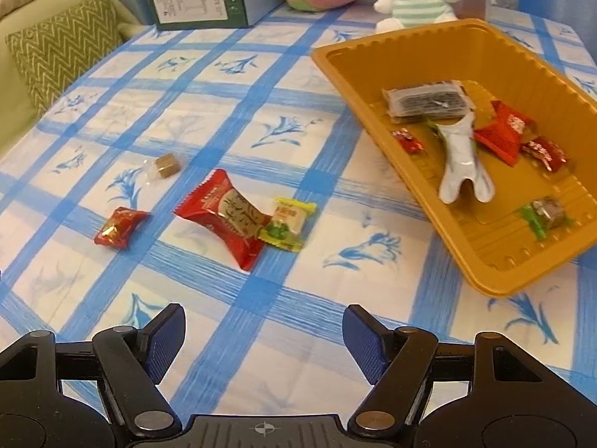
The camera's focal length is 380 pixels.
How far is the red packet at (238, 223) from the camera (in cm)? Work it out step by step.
Actual span: about 6.5 cm
Endpoints: (195, 188), (264, 245)
Apparent span = sqrt((264 - 195)^2 + (245 - 188)^2) = 89 px
Distance from the camera = focal length * actual span / apparent span = 380 * 6.5 / 89 = 27.8 cm
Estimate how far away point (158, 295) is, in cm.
27.0
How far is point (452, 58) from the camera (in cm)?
34.4
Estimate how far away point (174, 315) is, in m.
0.117
